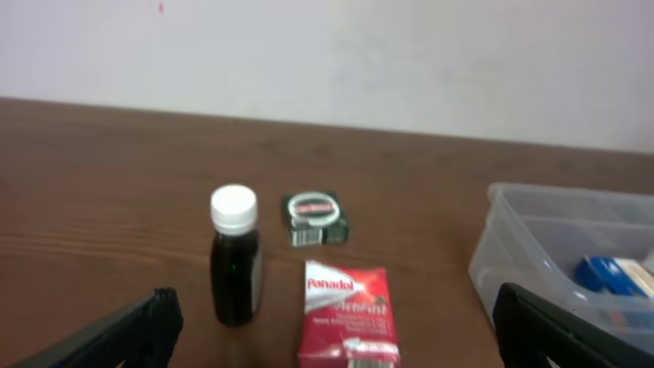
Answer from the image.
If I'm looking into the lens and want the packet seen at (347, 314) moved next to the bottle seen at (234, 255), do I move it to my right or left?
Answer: right
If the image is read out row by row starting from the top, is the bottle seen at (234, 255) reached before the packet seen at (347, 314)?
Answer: yes
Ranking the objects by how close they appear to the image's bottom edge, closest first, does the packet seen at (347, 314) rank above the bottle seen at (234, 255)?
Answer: yes
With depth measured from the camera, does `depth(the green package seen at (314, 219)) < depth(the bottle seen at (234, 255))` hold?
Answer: no
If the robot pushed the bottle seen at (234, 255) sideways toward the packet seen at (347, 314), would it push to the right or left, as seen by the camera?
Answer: right
